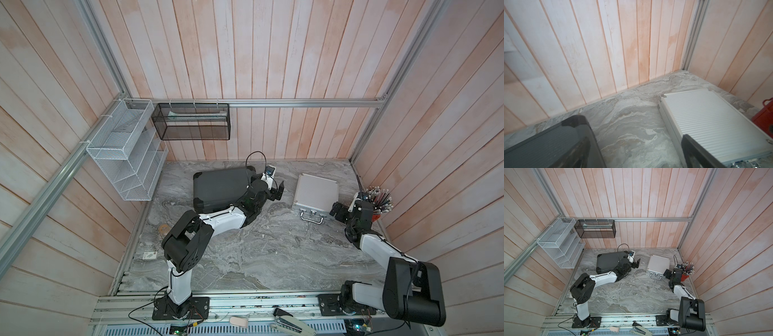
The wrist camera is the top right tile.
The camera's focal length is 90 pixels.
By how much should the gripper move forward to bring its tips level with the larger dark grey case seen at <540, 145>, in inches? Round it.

The larger dark grey case seen at <540, 145>: 2 inches.

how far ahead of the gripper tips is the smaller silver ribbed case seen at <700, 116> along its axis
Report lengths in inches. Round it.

About 5 inches, forward only.

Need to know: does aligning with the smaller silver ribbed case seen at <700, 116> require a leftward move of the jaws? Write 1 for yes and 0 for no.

0

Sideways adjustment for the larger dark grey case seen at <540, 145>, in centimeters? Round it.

19 centimeters to the left, approximately.

